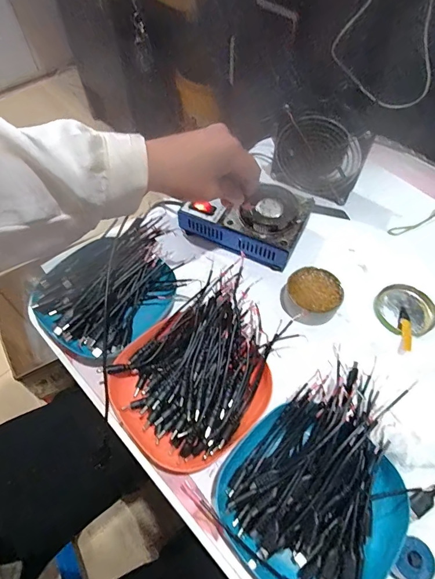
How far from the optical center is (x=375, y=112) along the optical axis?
23.31 inches

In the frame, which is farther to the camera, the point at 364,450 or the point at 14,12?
the point at 14,12

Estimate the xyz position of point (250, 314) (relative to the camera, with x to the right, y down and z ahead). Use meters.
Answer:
(0.034, 0.025, 0.379)

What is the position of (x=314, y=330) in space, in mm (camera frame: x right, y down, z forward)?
(110, 46, 414)

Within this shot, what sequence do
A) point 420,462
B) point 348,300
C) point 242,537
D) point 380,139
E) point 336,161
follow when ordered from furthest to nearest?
point 380,139
point 336,161
point 348,300
point 420,462
point 242,537

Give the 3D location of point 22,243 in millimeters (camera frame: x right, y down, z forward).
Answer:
(-173, -41, 327)

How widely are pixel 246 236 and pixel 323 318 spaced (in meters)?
0.132

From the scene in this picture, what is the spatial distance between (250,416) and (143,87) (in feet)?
3.239

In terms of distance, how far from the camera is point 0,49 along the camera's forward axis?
1.636 m

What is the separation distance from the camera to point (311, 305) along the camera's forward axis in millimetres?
406

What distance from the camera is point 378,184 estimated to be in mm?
540

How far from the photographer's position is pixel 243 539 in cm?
29.6

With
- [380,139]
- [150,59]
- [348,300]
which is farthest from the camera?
[150,59]

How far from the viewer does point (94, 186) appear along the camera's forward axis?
30.9 centimetres

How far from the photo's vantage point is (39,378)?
67.4 centimetres

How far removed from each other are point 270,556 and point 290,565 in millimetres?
22

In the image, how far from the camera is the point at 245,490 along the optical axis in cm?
30.9

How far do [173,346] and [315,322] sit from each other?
0.167 metres

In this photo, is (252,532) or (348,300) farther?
(348,300)

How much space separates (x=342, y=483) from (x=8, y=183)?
36.3cm

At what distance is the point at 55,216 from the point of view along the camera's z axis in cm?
32.1

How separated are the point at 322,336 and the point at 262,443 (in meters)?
0.136

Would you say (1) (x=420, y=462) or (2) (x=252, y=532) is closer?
(2) (x=252, y=532)
